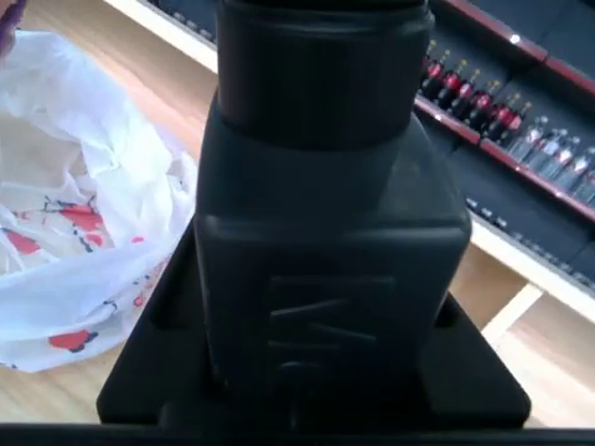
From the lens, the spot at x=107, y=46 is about 0.55m away.
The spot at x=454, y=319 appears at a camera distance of 0.09m.
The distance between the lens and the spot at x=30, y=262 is 0.27m.
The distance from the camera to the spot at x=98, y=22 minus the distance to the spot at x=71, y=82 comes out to 0.18m.
